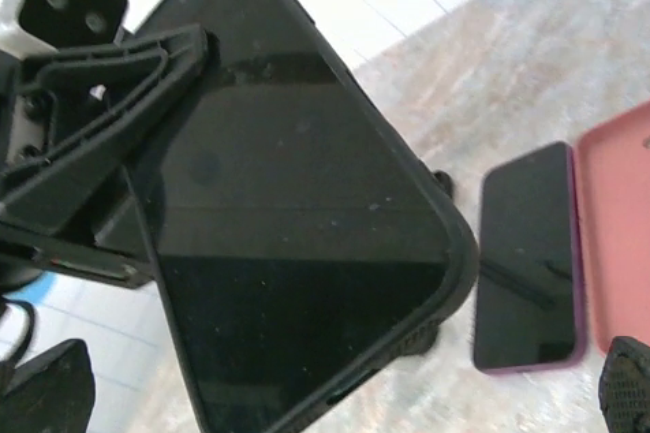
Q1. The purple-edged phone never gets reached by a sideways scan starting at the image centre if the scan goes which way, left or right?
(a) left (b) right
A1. a

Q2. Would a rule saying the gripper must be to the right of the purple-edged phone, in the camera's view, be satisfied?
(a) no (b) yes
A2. a

